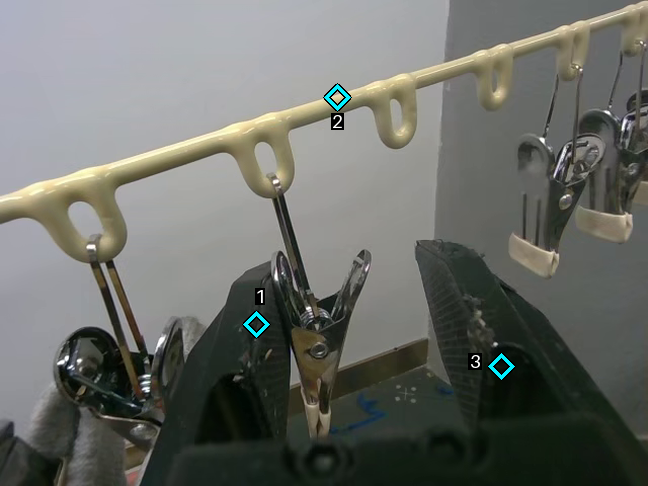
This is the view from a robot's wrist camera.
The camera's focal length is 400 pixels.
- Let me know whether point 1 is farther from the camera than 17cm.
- no
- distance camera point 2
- About 11.3cm from the camera.
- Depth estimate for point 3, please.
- Point 3 sits about 6.5cm away.
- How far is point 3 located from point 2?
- 8.2cm
